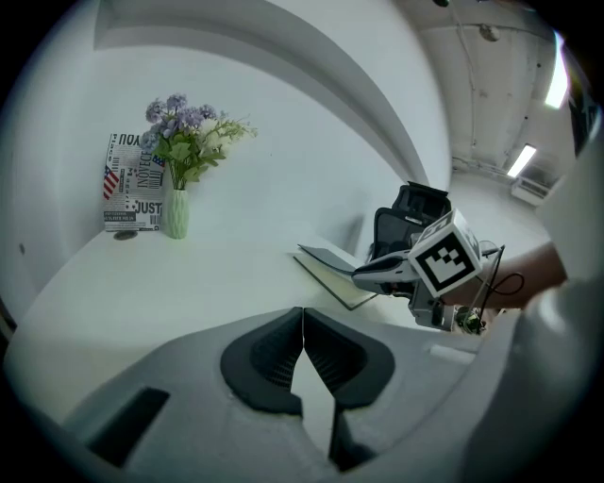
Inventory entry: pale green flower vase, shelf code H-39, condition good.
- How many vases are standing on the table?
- There is one vase on the table.
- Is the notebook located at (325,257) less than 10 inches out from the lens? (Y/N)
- N.
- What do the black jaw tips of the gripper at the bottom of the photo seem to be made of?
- Rubber or soft plastic.
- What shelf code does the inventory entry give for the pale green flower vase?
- The shelf code given for the vase is H-39.
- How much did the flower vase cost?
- Can't tell from the photo.
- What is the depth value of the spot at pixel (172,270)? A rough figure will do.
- 8 inches.
